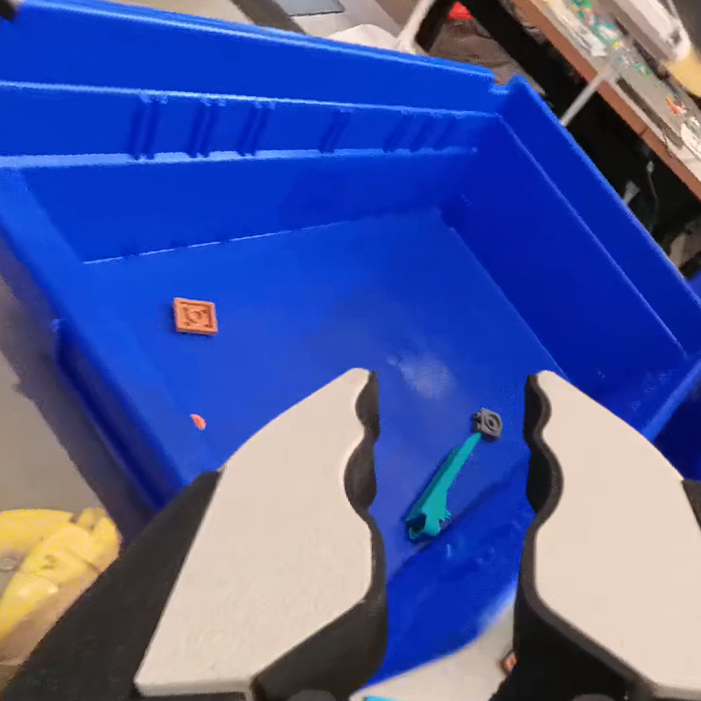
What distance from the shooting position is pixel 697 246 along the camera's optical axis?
188.7 cm

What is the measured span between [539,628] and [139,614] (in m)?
0.051

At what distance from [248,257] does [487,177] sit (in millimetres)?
178

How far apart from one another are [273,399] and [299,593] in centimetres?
18.9

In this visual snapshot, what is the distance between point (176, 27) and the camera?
0.672 ft

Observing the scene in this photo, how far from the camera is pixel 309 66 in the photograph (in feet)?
0.817

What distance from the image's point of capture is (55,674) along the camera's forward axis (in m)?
0.066

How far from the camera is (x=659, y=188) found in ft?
5.193

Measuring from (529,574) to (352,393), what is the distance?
5.7 cm

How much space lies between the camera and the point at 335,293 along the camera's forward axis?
1.037ft

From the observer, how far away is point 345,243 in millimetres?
344

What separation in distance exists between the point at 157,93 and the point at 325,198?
4.65 inches

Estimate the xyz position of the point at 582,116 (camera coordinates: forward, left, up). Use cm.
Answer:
(169.4, -73.5, 72.6)

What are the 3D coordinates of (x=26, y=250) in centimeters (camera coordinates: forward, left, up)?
(19.4, 9.5, 2.8)

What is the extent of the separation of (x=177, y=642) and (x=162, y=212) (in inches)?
8.75

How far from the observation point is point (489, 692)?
0.217 meters

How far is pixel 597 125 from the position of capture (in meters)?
1.650

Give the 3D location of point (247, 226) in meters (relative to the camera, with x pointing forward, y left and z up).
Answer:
(0.303, 0.048, 0.061)
